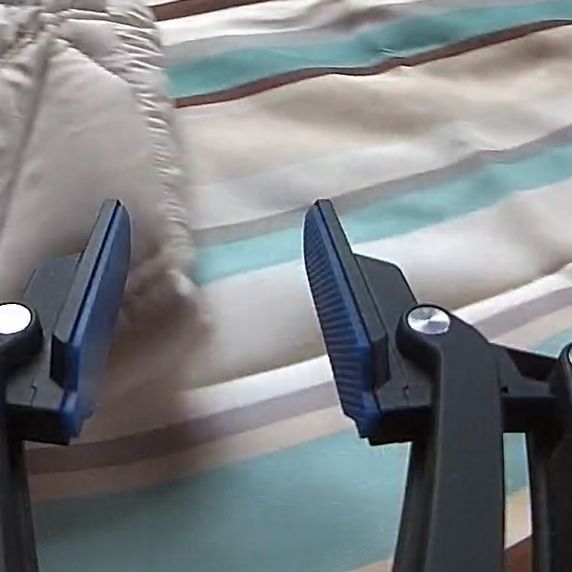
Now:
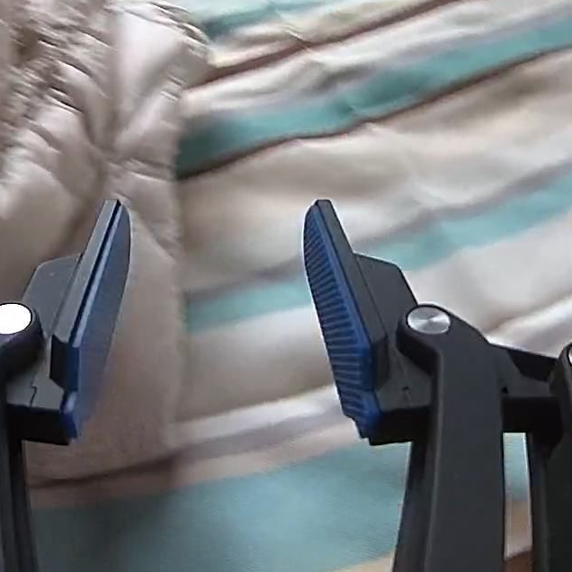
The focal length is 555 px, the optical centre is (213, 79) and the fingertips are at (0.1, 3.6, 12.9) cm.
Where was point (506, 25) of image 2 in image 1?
out of view
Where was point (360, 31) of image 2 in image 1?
out of view
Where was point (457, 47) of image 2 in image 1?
[475, 4]
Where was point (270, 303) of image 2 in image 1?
[286, 253]
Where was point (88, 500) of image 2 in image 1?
[87, 486]
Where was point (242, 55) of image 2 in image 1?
out of view
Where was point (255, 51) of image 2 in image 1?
out of view
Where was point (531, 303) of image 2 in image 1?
out of view
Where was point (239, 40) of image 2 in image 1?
out of view
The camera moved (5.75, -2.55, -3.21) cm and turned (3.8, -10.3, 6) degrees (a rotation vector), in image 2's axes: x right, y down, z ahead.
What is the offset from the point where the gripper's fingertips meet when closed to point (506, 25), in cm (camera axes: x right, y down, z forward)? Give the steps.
Same point in image 1: out of view, so can't triangulate
Estimated depth ≈ 31.0 cm
Right of the camera ≈ 18.3 cm
Down from the camera ≈ -3.4 cm
Offset = (right, down, depth) − fingertips = (18.3, -3.4, 31.0) − (0.1, 3.6, 12.9) = (18.2, -7.0, 18.1) cm
Between the fingers? no
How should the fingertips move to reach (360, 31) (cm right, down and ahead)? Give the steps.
Same point in image 1: out of view, so can't triangulate
Estimated depth ≈ 35.3 cm
Right of the camera ≈ 9.6 cm
Down from the camera ≈ -3.2 cm
Offset = (right, down, depth) − fingertips = (9.6, -3.2, 35.3) − (0.1, 3.6, 12.9) = (9.5, -6.8, 22.4) cm
Between the fingers? no
